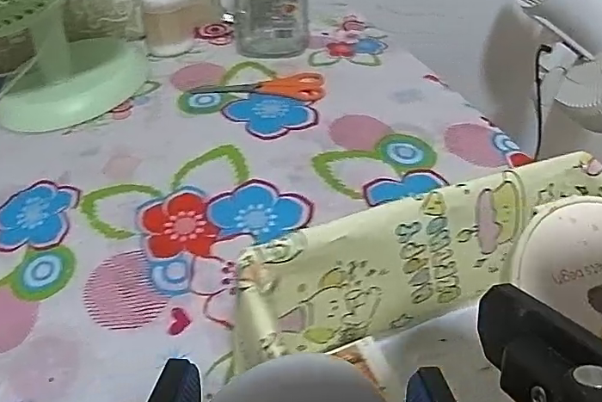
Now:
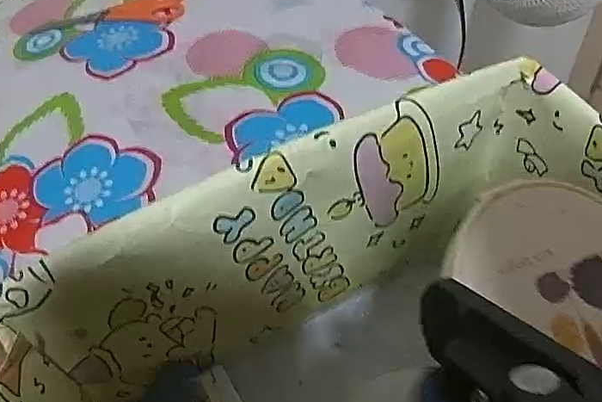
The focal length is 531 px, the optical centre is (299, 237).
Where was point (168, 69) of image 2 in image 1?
[315, 138]
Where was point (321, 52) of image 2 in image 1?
[433, 141]
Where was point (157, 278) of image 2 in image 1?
[358, 258]
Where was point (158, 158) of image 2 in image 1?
[311, 203]
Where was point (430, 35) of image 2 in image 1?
[514, 135]
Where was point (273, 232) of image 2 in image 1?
[426, 242]
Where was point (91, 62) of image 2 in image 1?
[250, 124]
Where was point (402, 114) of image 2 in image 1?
[506, 180]
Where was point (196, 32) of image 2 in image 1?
[335, 112]
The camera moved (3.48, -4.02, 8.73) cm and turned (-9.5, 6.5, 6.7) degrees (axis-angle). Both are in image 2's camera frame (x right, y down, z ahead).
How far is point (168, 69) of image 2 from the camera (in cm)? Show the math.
In image 1: (315, 138)
Lens distortion: too large to triangulate
Estimated depth ≈ 31.6 cm
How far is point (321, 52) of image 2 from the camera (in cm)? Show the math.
In image 1: (433, 141)
Lens distortion: too large to triangulate
Estimated depth ≈ 32.3 cm
